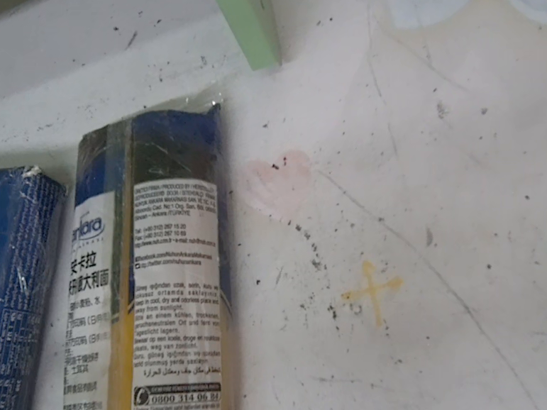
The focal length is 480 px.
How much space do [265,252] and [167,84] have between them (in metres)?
0.105

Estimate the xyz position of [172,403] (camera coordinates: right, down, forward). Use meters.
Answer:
(-0.040, 0.073, 0.177)

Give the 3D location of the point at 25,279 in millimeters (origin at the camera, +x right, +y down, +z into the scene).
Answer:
(-119, 34, 223)

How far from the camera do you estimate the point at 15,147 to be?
27.9cm

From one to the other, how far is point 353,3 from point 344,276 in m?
0.125

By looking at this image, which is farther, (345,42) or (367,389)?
(345,42)

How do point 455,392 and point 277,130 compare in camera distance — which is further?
point 277,130

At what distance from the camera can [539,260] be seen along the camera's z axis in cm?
18.7

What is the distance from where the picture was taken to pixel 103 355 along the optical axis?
0.192 metres

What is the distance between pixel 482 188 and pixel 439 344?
0.206 feet

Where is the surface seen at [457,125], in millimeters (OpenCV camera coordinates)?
(79, -30, 212)

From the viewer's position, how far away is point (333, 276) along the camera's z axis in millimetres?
207

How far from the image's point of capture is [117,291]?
0.198 m

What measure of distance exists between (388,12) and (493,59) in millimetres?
53

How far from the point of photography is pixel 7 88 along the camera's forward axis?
0.964 ft

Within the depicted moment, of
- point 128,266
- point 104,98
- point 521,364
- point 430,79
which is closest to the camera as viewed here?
point 521,364

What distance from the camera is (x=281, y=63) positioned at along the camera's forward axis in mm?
245

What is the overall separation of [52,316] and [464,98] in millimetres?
221

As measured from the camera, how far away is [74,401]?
194 millimetres

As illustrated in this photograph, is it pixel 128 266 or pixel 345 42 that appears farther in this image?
pixel 345 42

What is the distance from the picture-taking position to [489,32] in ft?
0.724

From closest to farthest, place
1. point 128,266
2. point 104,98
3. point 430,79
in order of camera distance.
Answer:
point 128,266 < point 430,79 < point 104,98

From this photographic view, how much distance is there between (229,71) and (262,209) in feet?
0.239
